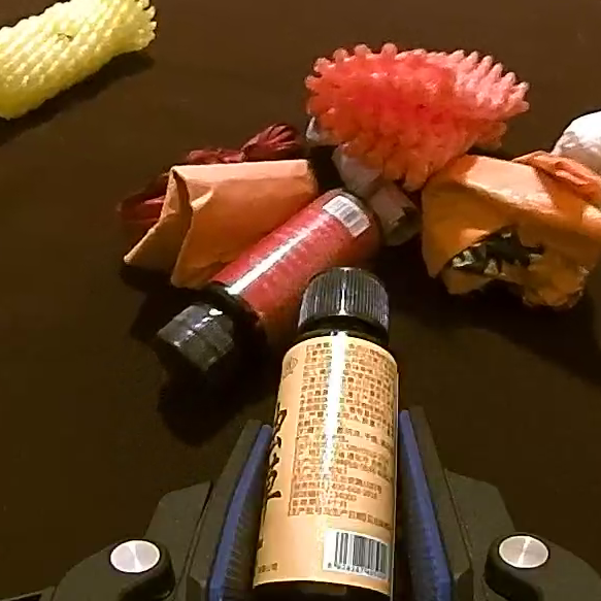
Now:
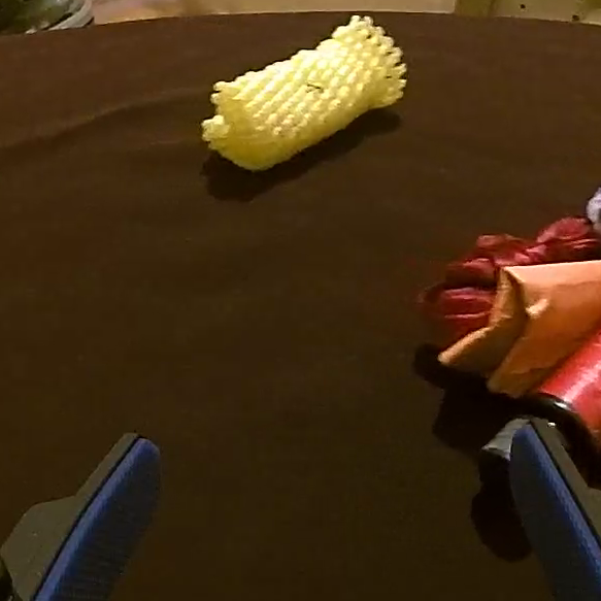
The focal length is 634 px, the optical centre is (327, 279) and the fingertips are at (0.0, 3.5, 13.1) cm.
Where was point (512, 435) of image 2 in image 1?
[178, 322]
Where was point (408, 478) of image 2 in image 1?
[101, 374]
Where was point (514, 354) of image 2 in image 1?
[186, 247]
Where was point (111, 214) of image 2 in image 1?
out of view
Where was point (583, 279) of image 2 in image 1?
[265, 176]
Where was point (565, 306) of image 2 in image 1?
[238, 200]
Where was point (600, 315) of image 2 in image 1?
[288, 210]
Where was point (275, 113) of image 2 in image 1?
[24, 63]
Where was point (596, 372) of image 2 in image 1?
[271, 261]
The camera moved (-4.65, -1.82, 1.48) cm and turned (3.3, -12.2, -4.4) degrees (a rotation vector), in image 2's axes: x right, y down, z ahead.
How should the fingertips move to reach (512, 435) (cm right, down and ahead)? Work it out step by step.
Match in image 1: (178, 322)
Lens distortion: large, but it mostly cancels out here
With the camera's turn undone = (178, 322) rotated by (-3.3, 12.2, 4.4) degrees = (311, 351)
Parallax in x = 311 - 512 = -201 px
Pixels from centre = 311 - 327 = -16 px
Depth = (focal length * move right - pixels from centre * move ahead) / parallax = (634 * (-4.65) - (-16) * 1.48) / (-201) = (-2948.1 - (-23.68)) / (-201) = -2924.42 / (-201) = 14.5 cm
Right of the camera: about 4.5 cm
Down from the camera: about 3.8 cm
Offset = (right, down, depth) - fingertips = (4.5, 3.8, 14.5) - (0.0, 3.5, 13.1) = (4.5, 0.3, 1.4) cm
Between the fingers? maybe
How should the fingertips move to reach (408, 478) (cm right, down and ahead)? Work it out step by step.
Match in image 1: (101, 374)
Lens distortion: too large to triangulate
Depth by eye: about 15.0 cm
Right of the camera: about 2.0 cm
Down from the camera: about 4.9 cm
Offset = (right, down, depth) - fingertips = (2.0, 4.9, 15.0) - (0.0, 3.5, 13.1) = (2.0, 1.4, 1.9) cm
Between the fingers? no
